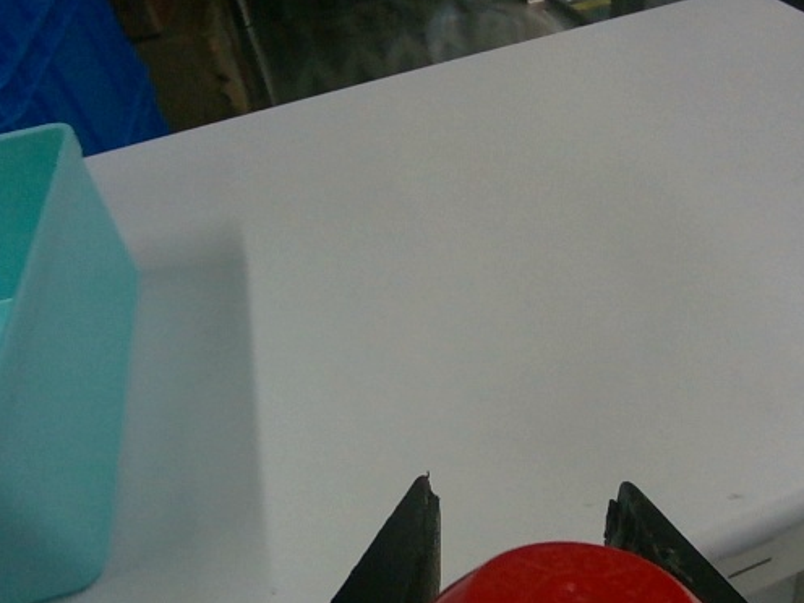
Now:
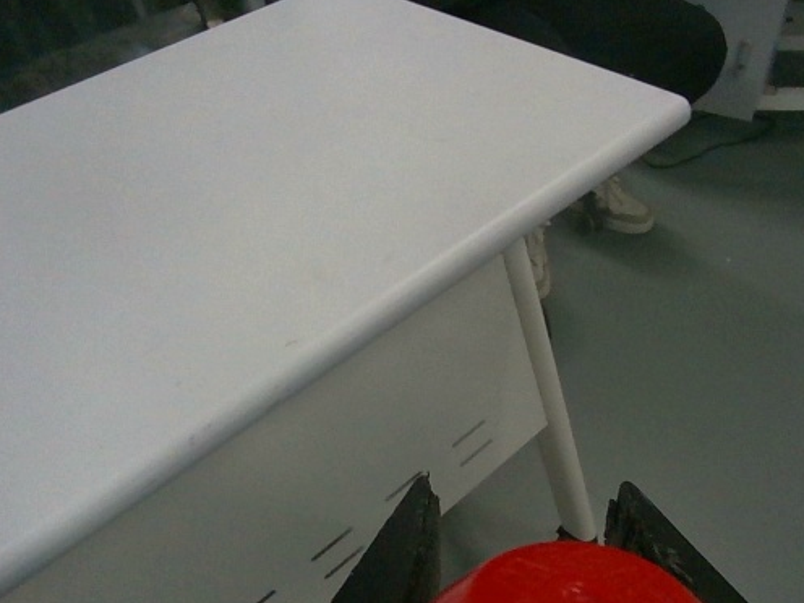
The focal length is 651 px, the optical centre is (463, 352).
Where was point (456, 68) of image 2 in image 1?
out of view
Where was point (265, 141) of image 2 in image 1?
[672, 184]
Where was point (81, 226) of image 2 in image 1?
[458, 240]
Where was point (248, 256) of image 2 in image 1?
[666, 344]
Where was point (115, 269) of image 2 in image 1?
[499, 311]
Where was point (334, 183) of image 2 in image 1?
[772, 269]
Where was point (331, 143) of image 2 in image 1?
[760, 208]
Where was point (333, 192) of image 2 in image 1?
[772, 281]
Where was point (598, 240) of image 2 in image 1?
out of view
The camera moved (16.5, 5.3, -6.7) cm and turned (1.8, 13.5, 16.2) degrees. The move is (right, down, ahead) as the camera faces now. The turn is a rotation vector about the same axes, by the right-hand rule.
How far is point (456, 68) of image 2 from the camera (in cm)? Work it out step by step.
In image 1: out of view, so can't triangulate
Estimated depth ~ 58.0 cm
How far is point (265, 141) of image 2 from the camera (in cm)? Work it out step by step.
In image 1: (672, 184)
Lens distortion: small
With the camera's turn undone = (672, 184) rotated by (-1.8, -13.5, -16.2) degrees = (464, 183)
Shift in x = 464 - 265 = 199 px
Pixels from centre = 464 - 463 = 1 px
Depth = (focal length * move right - pixels from centre * move ahead) / shift = (651 * 16.5 - 1 * (-6.7)) / 199 = (10741.5 - (-6.7)) / 199 = 10748.2 / 199 = 54.0 cm
